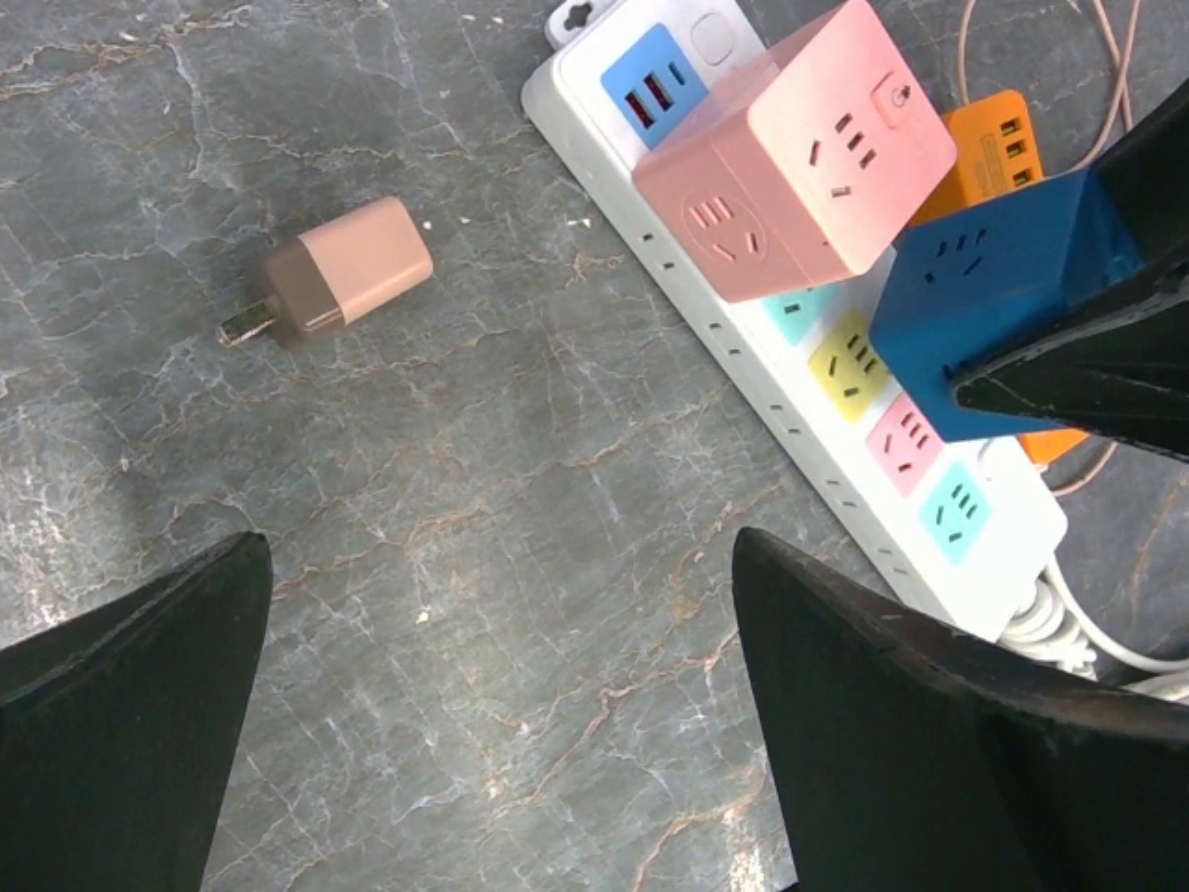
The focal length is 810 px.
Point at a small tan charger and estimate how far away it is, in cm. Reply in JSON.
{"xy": [355, 261], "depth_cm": 22.0}
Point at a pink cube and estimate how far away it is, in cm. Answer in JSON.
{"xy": [799, 168], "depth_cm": 21.8}
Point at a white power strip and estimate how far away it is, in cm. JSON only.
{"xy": [957, 539], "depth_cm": 33.2}
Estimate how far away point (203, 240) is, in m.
0.243
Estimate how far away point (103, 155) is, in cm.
23.1
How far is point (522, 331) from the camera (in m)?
0.285
